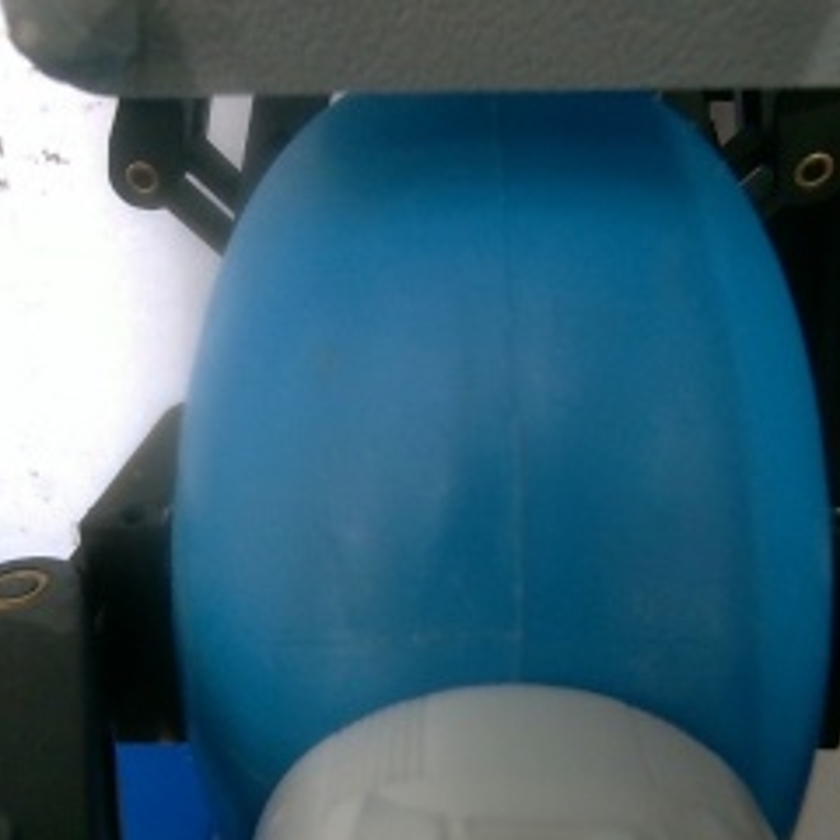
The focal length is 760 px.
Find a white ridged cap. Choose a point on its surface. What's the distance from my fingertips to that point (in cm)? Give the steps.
Where the fingertips would meet: pixel (440, 471), depth ≈ 11.4 cm
White ridged cap: pixel (509, 771), depth ≈ 5.1 cm
Forward = object depth − fingertip depth = 5.1 − 11.4 = -6.3 cm
Right of the fingertips ≈ 0.0 cm
Down from the fingertips ≈ 1.6 cm
Total distance = √(forward² + right² + down²) = √((-6.3)² + 0.0² + 1.6²) = 6.5 cm
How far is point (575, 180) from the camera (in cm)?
6.6
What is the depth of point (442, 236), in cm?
6.6
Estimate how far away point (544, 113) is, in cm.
6.9
